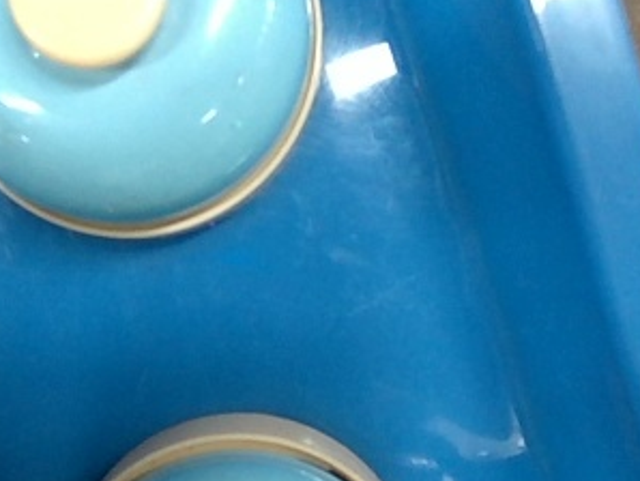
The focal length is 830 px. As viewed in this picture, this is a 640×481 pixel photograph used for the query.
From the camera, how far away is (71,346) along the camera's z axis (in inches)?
5.79

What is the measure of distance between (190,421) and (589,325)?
70 millimetres

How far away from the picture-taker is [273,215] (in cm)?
14.8

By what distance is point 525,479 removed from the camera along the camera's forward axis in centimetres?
15.2

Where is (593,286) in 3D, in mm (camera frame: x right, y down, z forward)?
(39, 7, 123)

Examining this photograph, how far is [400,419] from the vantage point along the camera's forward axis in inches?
5.92

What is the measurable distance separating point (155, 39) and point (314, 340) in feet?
0.21

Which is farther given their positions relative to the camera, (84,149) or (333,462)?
(333,462)

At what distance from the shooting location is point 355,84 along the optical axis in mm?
148

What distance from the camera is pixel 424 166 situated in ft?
0.49

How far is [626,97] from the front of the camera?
0.12 meters

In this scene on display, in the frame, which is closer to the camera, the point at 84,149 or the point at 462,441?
the point at 84,149

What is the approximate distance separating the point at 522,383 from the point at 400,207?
0.125 feet

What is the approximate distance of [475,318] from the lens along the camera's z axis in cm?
15.0

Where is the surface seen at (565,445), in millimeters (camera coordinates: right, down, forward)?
(42, 35, 143)

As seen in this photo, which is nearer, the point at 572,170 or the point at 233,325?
the point at 572,170

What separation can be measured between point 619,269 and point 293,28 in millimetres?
58

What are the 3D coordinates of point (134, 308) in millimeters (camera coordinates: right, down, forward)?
(-33, 12, 147)

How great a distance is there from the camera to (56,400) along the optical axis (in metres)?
0.15

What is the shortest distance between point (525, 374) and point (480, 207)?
31mm
